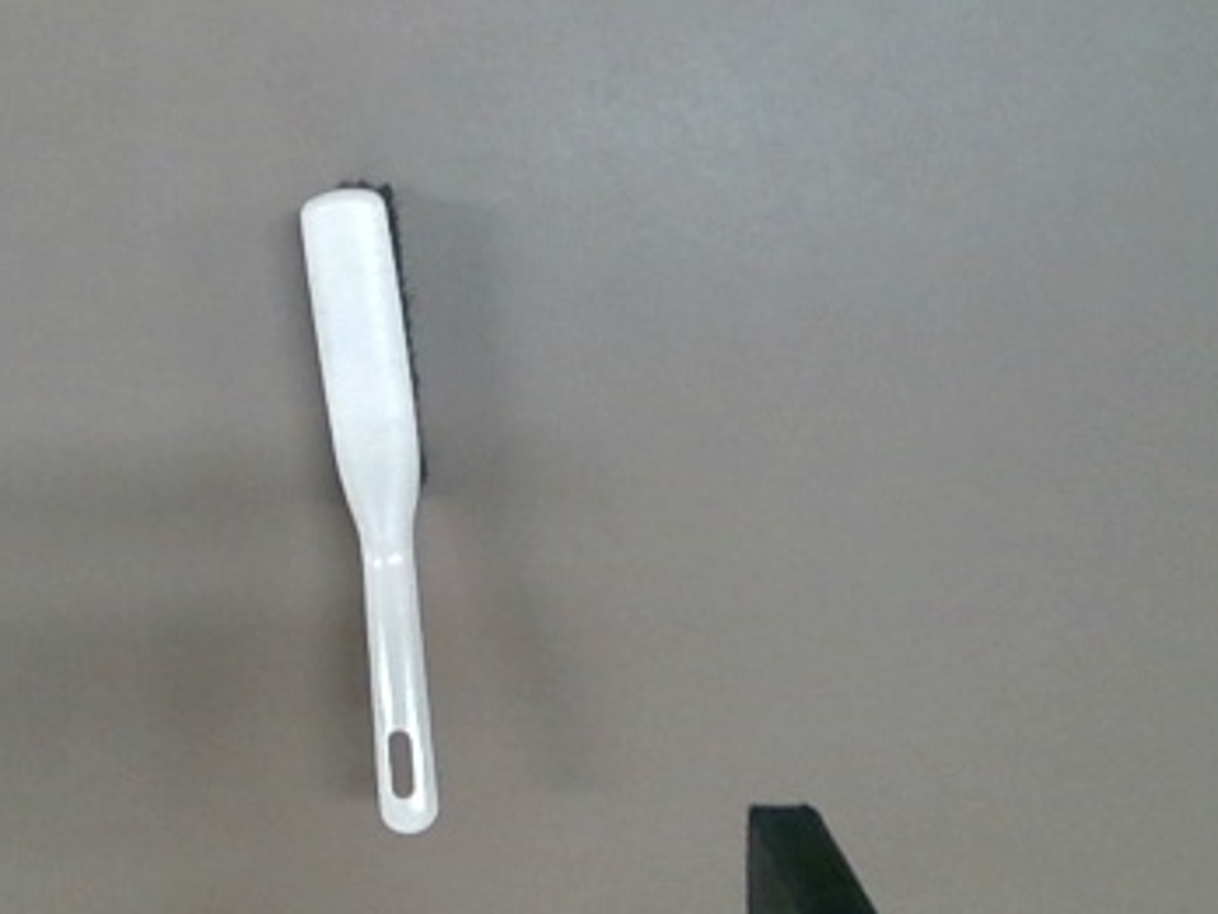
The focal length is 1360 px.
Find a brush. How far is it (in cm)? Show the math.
Pixel: (372, 411)
Edge pixels: (342, 191), (427, 829)
Span in the image = sqrt((427 - 342)^2 + (829 - 191)^2) = 644 px
Real span ≈ 28.6 cm
Distance from the camera = focal length * real span / span in the image = 1360 * 28.6 / 644 = 60.4 cm
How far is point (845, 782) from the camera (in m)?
0.64
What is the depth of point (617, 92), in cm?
62.5
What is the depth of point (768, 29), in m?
0.62
